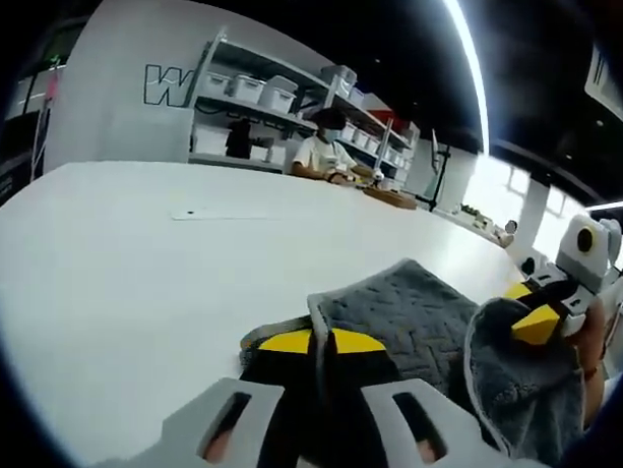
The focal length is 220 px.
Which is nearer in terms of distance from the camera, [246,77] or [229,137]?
[246,77]

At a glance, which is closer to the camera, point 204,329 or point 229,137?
point 204,329

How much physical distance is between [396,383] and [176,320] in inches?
5.42

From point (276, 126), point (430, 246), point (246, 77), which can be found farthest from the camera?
point (276, 126)

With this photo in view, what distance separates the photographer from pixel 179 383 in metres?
0.08

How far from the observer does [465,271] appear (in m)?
0.39

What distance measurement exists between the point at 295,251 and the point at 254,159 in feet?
7.73

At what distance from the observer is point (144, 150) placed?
65.4 cm

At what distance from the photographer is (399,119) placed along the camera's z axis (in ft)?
13.25

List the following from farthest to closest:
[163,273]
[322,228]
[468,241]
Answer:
[468,241] > [322,228] > [163,273]

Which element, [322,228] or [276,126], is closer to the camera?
[322,228]

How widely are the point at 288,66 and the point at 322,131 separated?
3.334ft

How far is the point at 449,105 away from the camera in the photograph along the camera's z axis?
2.82 metres

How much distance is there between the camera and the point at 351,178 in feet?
4.37

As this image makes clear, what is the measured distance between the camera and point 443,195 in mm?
4783

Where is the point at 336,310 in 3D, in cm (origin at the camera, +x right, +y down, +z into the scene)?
(1.9, 5.7, 15.2)

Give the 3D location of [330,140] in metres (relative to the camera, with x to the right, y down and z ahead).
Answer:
(0.150, -0.747, 1.610)

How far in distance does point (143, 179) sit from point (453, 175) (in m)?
6.02

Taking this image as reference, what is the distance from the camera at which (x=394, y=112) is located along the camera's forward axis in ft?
13.36

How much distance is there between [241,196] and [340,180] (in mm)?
996

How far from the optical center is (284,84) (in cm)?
185.9

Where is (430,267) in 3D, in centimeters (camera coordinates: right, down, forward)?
(22.1, 6.1, 35.3)

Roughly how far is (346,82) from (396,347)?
120.06 inches
